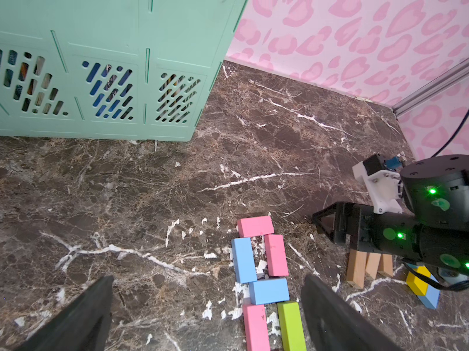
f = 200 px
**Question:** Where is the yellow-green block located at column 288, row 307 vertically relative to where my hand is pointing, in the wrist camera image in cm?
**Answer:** 21.4 cm down.

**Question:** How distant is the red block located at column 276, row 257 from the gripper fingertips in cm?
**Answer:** 26.4 cm.

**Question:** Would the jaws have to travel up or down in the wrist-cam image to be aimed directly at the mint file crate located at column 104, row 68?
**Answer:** Up.

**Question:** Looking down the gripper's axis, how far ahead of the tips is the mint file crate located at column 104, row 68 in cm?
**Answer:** 17.6 cm.

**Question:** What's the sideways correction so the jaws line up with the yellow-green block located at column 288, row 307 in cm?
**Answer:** 12.1 cm to the right.

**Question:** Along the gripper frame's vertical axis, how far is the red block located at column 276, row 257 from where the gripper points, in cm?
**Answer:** 17.0 cm down.

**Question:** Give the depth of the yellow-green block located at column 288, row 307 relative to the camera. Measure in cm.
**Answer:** 29.7 cm.

